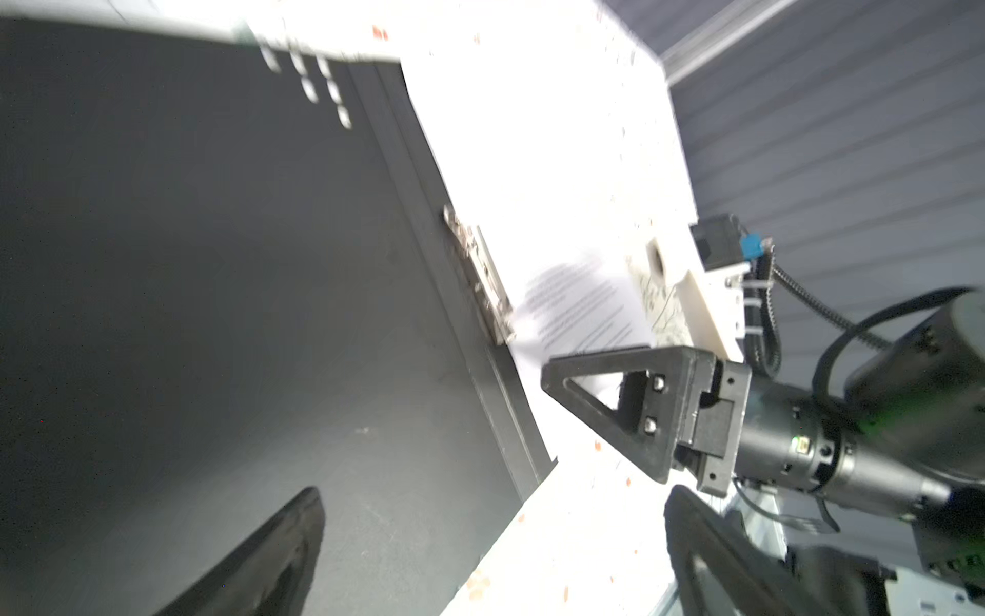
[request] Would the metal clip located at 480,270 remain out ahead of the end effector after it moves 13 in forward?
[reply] No.
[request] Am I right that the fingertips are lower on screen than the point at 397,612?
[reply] No.
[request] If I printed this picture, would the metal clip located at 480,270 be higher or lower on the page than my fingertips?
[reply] Higher.
